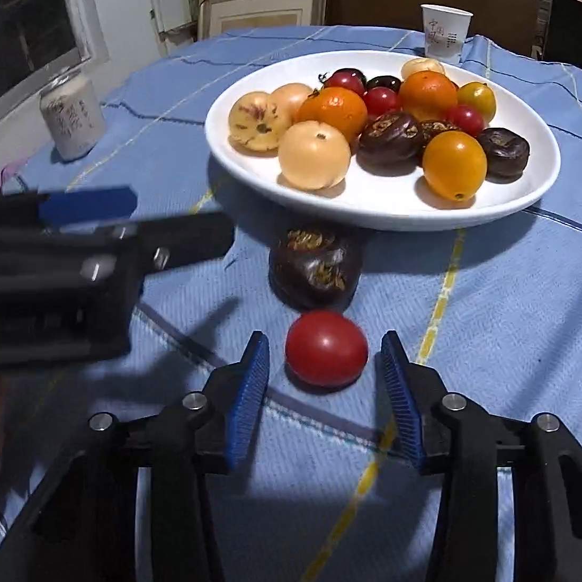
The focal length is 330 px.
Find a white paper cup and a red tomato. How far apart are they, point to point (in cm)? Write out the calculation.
White paper cup: at (446, 29), depth ≈ 33.9 cm
Red tomato: at (327, 347), depth ≈ 11.4 cm
Difference across the image ≈ 37.6 cm
Depth difference = 33.9 - 11.4 = 22.5 cm
Straight-line distance = √(difference across the image² + depth difference²) = √(37.6² + 22.5²) = 43.8 cm
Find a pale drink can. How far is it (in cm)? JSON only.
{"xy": [72, 116], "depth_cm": 23.2}
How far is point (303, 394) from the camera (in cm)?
12.3
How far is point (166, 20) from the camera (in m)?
1.074
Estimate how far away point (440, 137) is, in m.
0.161
